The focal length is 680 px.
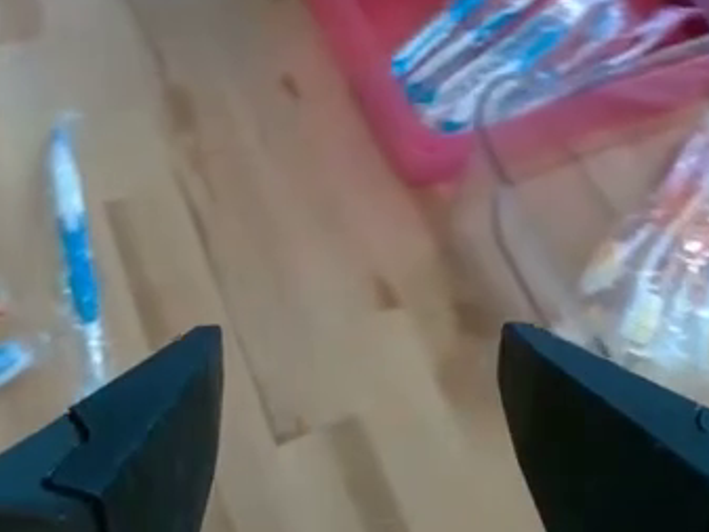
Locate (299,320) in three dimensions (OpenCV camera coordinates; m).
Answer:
(-0.029, 0.028, 0.361)

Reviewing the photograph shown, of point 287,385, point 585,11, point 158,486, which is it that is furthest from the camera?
point 585,11

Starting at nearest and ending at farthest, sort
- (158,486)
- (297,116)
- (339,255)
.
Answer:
(158,486) → (339,255) → (297,116)

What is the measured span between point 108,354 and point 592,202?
28.5cm

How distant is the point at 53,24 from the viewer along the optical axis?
16.25 inches

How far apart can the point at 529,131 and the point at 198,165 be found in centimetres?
18.7

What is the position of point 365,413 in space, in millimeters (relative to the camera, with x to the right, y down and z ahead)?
(5, 73, 347)

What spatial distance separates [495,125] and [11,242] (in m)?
0.263

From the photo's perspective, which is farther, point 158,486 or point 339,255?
point 339,255

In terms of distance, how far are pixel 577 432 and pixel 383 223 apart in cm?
30.7

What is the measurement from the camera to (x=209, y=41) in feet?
1.389

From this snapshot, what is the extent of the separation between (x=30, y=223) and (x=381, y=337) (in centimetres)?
19.8

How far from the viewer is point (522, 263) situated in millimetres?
391

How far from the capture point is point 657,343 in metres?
0.334

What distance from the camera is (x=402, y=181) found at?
402mm

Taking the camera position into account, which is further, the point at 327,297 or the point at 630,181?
the point at 630,181

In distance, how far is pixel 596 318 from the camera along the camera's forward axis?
0.358 m

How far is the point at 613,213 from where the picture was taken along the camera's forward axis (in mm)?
411

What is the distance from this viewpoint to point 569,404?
0.088 m

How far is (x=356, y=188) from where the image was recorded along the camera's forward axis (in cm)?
39.6

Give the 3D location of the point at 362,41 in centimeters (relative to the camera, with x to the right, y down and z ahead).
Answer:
(0.4, -12.0, 36.2)

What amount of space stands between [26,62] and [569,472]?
1.353 ft

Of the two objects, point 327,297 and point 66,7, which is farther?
point 66,7
